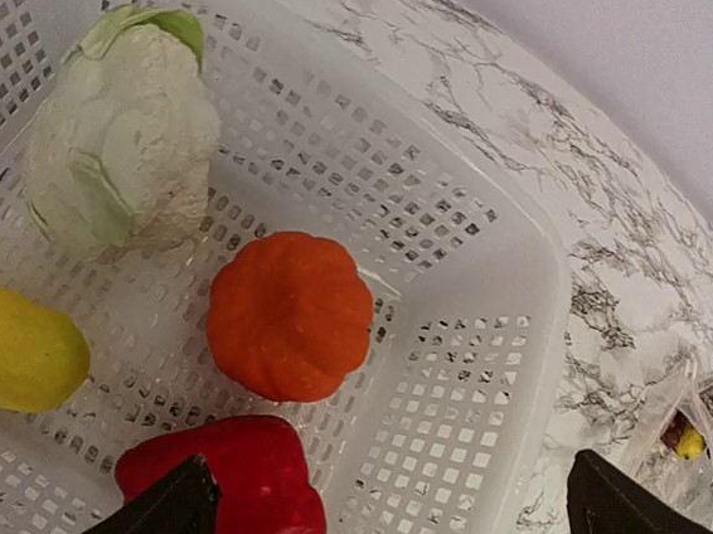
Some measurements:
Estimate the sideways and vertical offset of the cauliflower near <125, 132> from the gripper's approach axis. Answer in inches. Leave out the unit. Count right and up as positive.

[-3.7, 3.0]

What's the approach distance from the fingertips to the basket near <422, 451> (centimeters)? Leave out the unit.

8.0

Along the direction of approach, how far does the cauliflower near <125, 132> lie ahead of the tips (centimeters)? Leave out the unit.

7.3

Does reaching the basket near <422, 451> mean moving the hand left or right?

right

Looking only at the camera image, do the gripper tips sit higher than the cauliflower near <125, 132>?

no

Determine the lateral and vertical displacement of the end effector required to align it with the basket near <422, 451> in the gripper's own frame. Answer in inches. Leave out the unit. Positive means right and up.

[0.7, -3.3]

